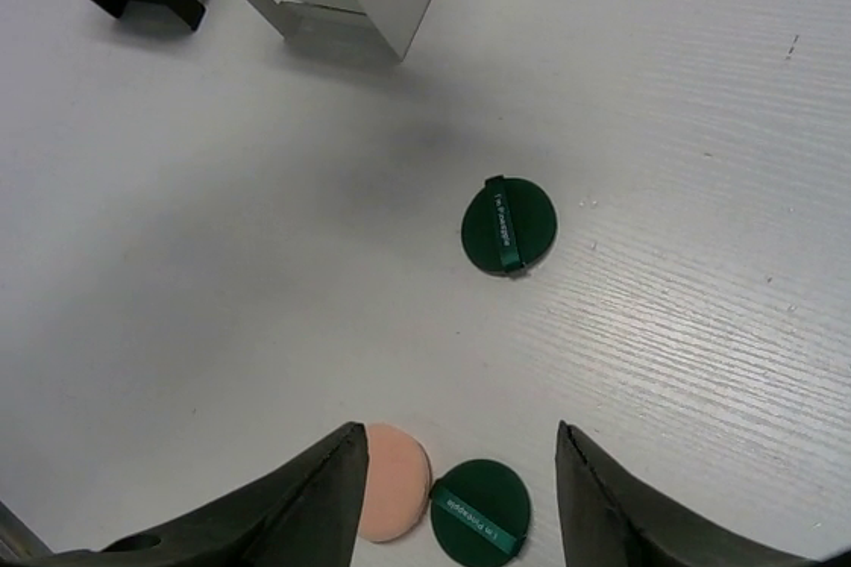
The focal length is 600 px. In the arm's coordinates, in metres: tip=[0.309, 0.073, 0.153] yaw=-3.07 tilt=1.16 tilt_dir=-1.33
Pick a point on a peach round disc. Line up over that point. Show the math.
Peach round disc: at (399, 472)
Spot straight below the gripper: (583, 475)
Offset right in the image ≈ -0.093 m
Offset up in the image ≈ 0.004 m
Image right, in the arm's axes = (cos(yaw), sin(yaw)) = (cos(-3.07), sin(-3.07)) = (-0.997, -0.072)
Image up, in the arm's axes = (-sin(yaw), cos(yaw)) = (0.072, -0.997)
Move = offset right × image right + offset up × image up = -0.093 × (-0.997, -0.072) + 0.004 × (0.072, -0.997) = (0.093, 0.003) m
Target = tip + move = (0.309, 0.073) + (0.093, 0.003) = (0.402, 0.076) m
Length of the move = √(0.093² + 0.003²) = 0.093 m
Lined up already (within 0.02 m)? 0.093 ≥ 0.02, so no
